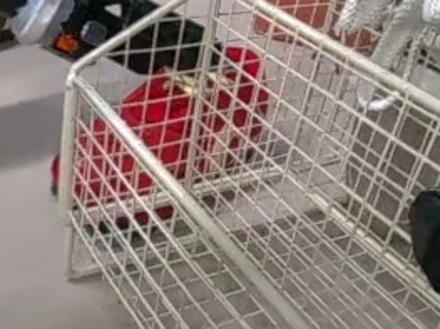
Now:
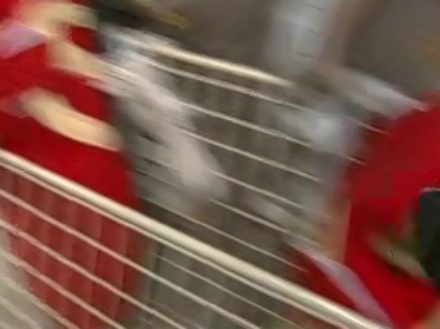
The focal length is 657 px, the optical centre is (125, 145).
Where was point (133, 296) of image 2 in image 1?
hidden
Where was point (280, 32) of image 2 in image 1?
out of view
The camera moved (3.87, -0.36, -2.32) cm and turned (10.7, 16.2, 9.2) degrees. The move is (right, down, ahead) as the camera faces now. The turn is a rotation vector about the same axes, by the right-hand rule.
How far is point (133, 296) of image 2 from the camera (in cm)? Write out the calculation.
Match in image 1: hidden, so can't triangulate
Estimated depth ≈ 26.5 cm
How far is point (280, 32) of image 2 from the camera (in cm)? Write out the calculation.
Match in image 1: out of view, so can't triangulate
Estimated depth ≈ 29.3 cm
